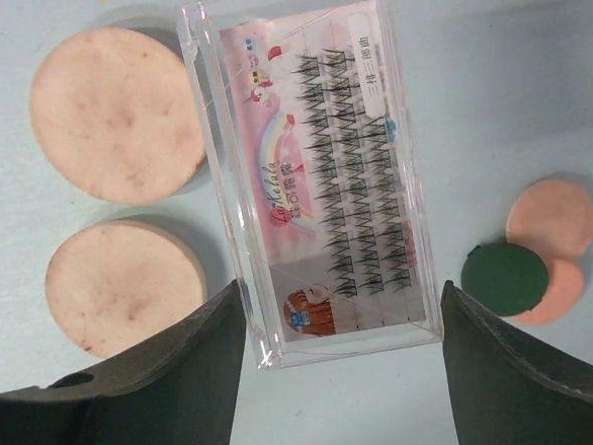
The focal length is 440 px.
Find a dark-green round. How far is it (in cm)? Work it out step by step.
Location: (504, 279)
Opposite edges: (470, 253), (540, 300)
Size in the image = sqrt((540 - 470)^2 + (300 - 253)^2) = 84 px
Actual size ≈ 5.3 cm
Distance from the camera = focal length * actual size / size in the image = 440 * 5.3 / 84 = 27.8 cm
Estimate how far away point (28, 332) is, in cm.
26.5
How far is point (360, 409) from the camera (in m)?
0.306
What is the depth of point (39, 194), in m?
0.244
